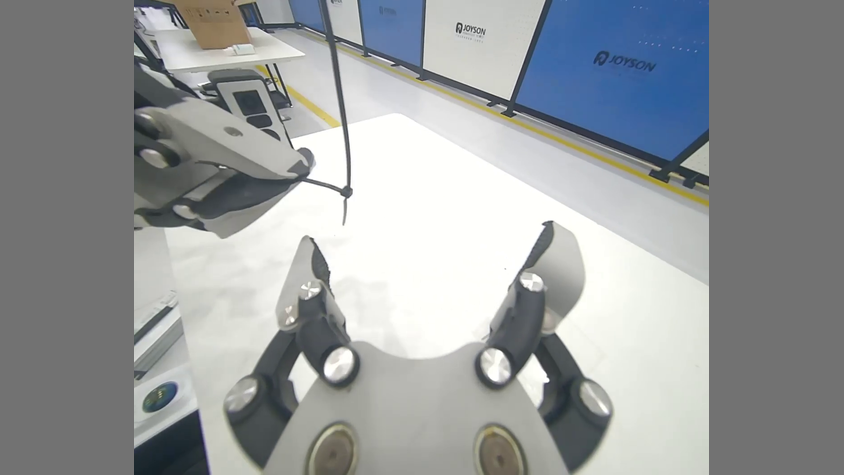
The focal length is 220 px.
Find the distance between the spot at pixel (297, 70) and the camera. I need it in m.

2.51

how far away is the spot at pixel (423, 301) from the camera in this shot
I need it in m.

0.27

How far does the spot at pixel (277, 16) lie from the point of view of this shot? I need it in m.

3.54

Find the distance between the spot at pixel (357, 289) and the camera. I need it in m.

0.27

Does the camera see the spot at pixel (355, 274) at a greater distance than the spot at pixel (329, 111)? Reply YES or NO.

NO

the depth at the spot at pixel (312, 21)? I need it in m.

3.53

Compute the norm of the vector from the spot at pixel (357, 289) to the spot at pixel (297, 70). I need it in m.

3.39

